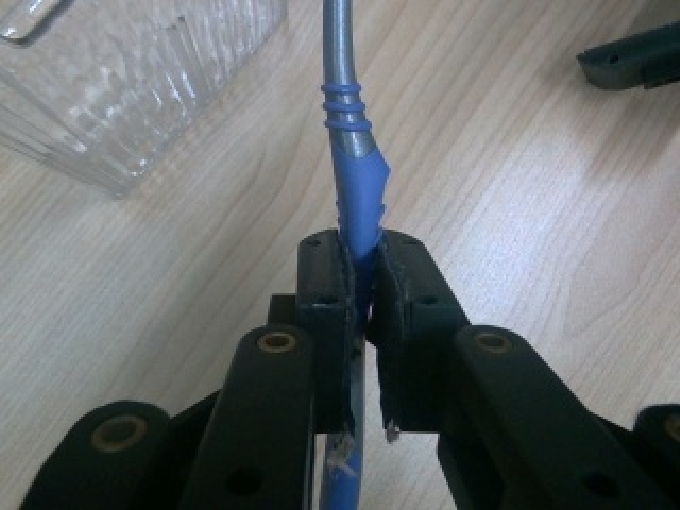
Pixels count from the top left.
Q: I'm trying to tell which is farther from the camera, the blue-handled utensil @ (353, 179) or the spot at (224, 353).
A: I'd go with the spot at (224, 353).
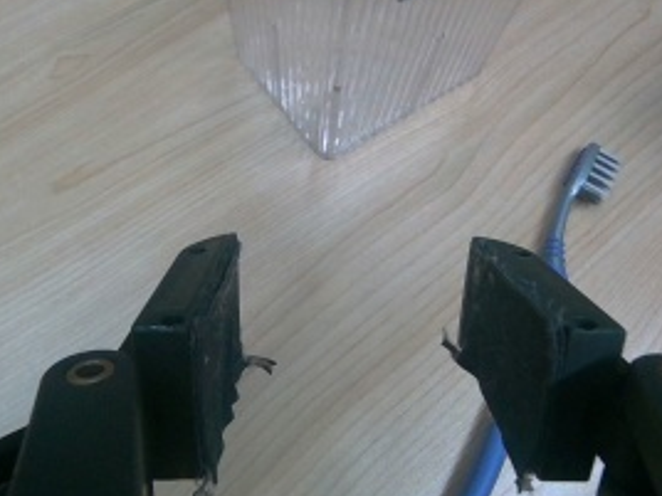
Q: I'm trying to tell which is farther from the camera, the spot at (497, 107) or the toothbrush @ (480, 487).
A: I'd go with the spot at (497, 107).
